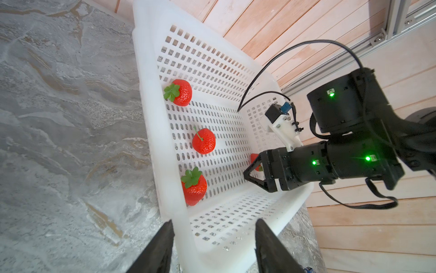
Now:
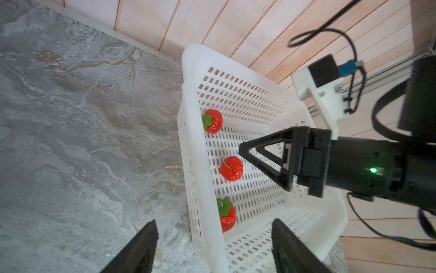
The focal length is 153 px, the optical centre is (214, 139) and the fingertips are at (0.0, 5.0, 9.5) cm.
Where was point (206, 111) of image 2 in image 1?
[173, 81]
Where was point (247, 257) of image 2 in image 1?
[219, 224]
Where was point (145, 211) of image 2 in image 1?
[100, 185]
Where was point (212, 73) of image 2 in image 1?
[175, 33]
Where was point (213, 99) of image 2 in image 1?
[180, 68]
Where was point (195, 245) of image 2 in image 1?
[162, 219]
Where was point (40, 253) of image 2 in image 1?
out of view
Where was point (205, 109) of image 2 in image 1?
[172, 79]
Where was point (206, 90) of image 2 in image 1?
[170, 55]
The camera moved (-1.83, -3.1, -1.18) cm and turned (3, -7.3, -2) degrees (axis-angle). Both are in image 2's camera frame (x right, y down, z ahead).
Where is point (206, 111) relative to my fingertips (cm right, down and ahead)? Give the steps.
Match in image 1: (173, 81)
Lens distortion: small, but non-square pixels can throw off triangulation
Depth by eye: about 25.2 cm
Right of the camera: about -1.2 cm
Down from the camera: about -4.4 cm
Offset = (right, down, depth) - fingertips = (-1.2, -4.4, 25.2) - (0.0, 5.0, 9.5) = (-1.2, -9.4, 15.7) cm
Would the fingertips close on that exact spot? no
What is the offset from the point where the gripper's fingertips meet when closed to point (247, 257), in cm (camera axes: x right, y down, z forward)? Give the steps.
Match in image 1: (219, 224)
Lens distortion: small, but non-square pixels can throw off triangulation
Depth by eye: about 19.0 cm
Right of the camera: about 4.2 cm
Down from the camera: about 13.7 cm
Offset = (right, down, depth) - fingertips = (4.2, 13.7, 19.0) - (0.0, 5.0, 9.5) = (4.2, 8.7, 9.5) cm
Would the fingertips close on that exact spot? no
